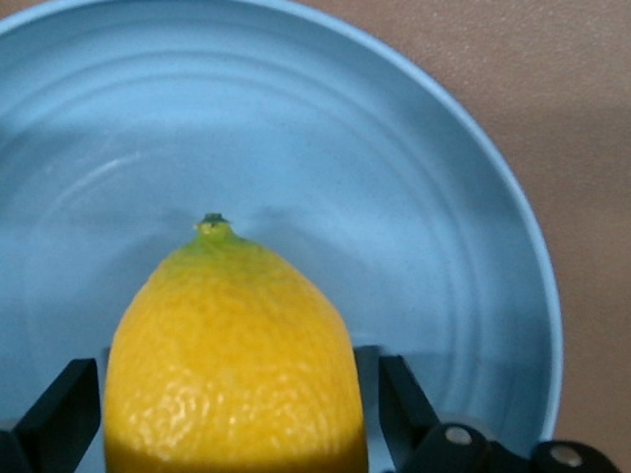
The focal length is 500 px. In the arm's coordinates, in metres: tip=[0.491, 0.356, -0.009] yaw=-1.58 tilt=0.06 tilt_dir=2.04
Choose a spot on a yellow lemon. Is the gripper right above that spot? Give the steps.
Yellow lemon: pixel (231, 363)
Spot straight below the gripper: (239, 366)
Offset right in the picture: about 0.006 m
Offset up in the picture: about 0.034 m
Picture right, in the arm's axes = (cos(yaw), sin(yaw)) = (cos(-1.58), sin(-1.58)) = (-0.009, -1.000)
Picture up, in the arm's axes = (-sin(yaw), cos(yaw)) = (1.000, -0.009)
Move = offset right * picture right + offset up * picture up = 0.006 * (-0.009, -1.000) + 0.034 * (1.000, -0.009) = (0.034, -0.006) m
New position = tip + move = (0.491, 0.356) + (0.034, -0.006) = (0.525, 0.350) m
Distance to move = sqrt(0.034^2 + (-0.006)^2) = 0.035 m
Lined up (within 0.02 m)? 0.035 >= 0.02, so no
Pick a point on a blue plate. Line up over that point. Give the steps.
Blue plate: pixel (49, 156)
Spot straight below the gripper: (239, 366)
Offset right in the picture: about -0.048 m
Offset up in the picture: about 0.072 m
Picture right, in the arm's axes = (cos(yaw), sin(yaw)) = (cos(-1.58), sin(-1.58)) = (-0.009, -1.000)
Picture up, in the arm's axes = (-sin(yaw), cos(yaw)) = (1.000, -0.009)
Move = offset right * picture right + offset up * picture up = -0.048 * (-0.009, -1.000) + 0.072 * (1.000, -0.009) = (0.072, 0.047) m
New position = tip + move = (0.491, 0.356) + (0.072, 0.047) = (0.563, 0.403) m
Distance to move = sqrt(0.072^2 + 0.047^2) = 0.086 m
Lined up before moving (within 0.02 m)? 0.086 >= 0.02, so no
